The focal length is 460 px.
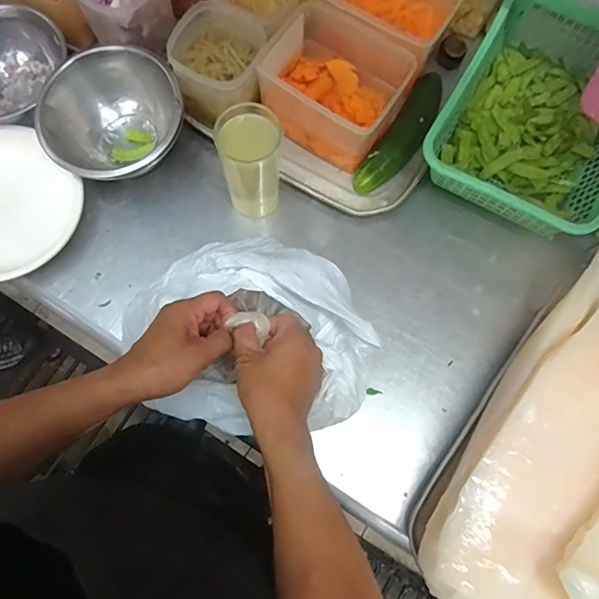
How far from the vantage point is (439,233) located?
2.016ft

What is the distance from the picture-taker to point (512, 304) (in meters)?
0.59

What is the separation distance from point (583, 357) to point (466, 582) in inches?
9.89

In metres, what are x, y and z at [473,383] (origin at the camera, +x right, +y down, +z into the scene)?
(0.209, 0.102, 0.562)

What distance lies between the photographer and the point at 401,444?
0.55 meters

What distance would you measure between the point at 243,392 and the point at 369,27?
46.3 cm

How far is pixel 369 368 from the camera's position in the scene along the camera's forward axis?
56.7 centimetres

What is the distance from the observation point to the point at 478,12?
656 mm

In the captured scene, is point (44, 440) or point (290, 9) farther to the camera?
point (290, 9)

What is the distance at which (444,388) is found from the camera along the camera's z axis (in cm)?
56.3

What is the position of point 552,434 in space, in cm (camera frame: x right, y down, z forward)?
(25.1, 13.5, 46.6)

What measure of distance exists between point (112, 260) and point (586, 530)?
1.982 feet

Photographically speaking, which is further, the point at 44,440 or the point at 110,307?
the point at 110,307

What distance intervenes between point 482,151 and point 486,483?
1.359ft

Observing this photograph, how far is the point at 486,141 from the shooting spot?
2.049ft

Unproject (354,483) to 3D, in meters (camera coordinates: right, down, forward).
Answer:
(0.063, 0.214, 0.534)

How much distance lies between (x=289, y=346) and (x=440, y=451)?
0.773ft

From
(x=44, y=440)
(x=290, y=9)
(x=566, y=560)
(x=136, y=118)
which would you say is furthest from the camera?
(x=136, y=118)

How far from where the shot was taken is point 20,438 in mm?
374

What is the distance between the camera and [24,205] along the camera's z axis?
22.41 inches

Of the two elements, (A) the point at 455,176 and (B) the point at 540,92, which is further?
(B) the point at 540,92

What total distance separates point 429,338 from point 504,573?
0.26 meters

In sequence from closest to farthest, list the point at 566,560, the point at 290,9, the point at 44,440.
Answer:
the point at 44,440 < the point at 566,560 < the point at 290,9
